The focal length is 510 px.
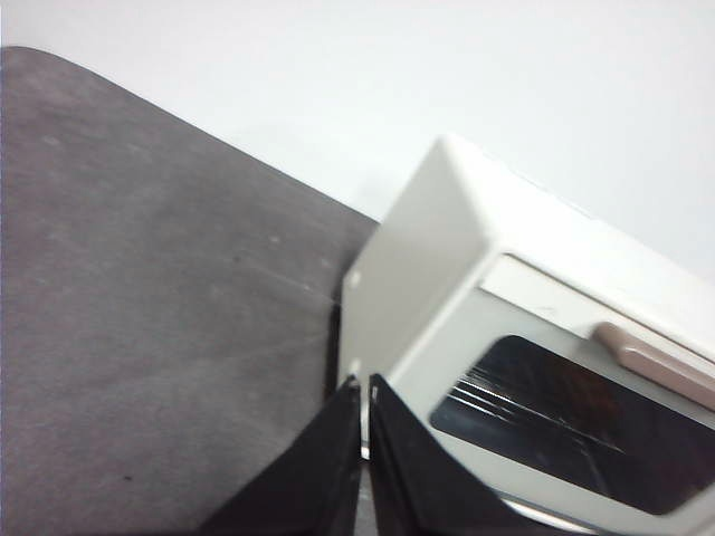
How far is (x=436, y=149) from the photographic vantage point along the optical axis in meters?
0.414

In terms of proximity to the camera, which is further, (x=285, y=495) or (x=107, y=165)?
(x=107, y=165)

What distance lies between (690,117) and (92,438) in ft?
2.623

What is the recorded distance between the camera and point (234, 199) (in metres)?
0.596

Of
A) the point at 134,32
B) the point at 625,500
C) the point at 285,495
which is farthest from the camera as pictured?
the point at 134,32

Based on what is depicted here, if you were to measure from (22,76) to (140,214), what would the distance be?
25.7 centimetres

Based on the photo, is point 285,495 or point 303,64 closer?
point 285,495

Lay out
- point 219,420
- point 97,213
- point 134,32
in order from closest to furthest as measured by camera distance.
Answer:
point 219,420 → point 97,213 → point 134,32

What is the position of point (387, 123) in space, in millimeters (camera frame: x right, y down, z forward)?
(29, -203, 709)

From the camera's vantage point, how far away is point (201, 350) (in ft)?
1.243

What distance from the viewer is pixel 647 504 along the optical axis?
1.276 ft

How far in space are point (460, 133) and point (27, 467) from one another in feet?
2.040

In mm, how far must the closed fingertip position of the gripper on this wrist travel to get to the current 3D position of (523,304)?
166

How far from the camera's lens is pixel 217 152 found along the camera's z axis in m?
0.676

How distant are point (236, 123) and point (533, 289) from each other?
55.4cm

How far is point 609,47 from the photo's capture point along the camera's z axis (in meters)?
0.656

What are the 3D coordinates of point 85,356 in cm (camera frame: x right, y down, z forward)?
(-17.7, 5.6, 32.3)

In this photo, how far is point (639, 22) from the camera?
0.645 m

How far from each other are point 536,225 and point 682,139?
1.829ft

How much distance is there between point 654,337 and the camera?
28.9cm

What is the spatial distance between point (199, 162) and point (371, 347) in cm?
39.2

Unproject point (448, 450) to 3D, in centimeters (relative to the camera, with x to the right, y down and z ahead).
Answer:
(5.5, 12.2, 34.1)

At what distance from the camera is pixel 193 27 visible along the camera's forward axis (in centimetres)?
64.4

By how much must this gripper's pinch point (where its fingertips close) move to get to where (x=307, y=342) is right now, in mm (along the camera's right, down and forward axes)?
(-52, 39, 321)

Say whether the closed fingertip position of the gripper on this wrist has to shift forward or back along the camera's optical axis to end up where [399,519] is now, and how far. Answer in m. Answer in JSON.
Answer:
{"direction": "back", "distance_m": 0.059}

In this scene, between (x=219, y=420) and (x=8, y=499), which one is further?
(x=219, y=420)

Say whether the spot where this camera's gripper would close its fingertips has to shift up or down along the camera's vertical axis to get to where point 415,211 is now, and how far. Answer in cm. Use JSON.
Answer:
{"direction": "up", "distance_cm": 7.1}
